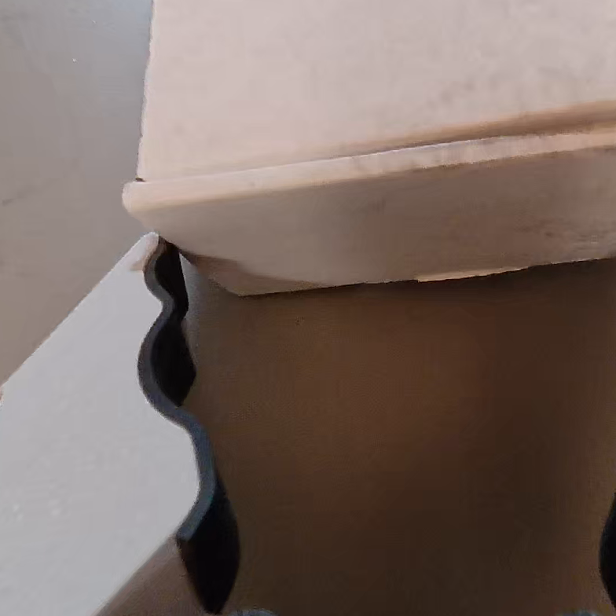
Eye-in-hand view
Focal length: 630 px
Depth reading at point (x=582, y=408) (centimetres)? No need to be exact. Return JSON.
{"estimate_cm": 16}
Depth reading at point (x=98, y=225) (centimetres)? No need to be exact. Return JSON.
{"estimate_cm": 17}
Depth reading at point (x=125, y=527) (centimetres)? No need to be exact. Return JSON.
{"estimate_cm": 8}
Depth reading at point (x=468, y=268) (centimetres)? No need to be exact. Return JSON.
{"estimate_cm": 14}
